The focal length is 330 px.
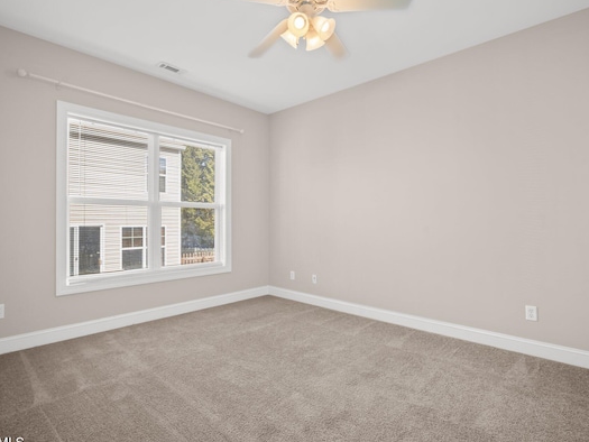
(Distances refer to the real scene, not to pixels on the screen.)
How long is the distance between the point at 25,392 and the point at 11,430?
0.46 metres

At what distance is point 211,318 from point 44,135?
245 centimetres

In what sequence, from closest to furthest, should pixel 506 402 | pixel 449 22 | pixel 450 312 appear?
pixel 506 402, pixel 449 22, pixel 450 312

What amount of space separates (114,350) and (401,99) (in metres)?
3.73

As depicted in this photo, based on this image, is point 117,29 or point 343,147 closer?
point 117,29

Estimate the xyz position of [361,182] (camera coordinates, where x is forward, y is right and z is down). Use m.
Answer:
(3.91, 0.81, -0.46)

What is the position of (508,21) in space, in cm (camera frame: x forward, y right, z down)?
(269, 176, -163)

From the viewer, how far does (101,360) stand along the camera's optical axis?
8.49 ft

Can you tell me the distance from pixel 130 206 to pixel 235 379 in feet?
7.58

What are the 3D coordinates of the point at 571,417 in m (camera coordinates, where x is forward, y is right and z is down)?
(1.86, 1.59, 1.13)

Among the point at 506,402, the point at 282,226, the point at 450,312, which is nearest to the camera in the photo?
the point at 506,402

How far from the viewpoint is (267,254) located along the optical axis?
5.01m

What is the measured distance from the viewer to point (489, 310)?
2954mm

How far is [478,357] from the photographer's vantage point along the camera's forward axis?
270cm

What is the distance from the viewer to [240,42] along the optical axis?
3002 millimetres

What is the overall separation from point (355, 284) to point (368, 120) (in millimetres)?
1965

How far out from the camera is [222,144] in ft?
14.5

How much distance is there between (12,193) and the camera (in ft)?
9.13

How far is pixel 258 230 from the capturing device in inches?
193

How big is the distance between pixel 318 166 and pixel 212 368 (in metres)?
2.82

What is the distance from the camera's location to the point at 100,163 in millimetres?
3403

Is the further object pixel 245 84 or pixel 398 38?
pixel 245 84

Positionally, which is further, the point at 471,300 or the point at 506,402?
the point at 471,300
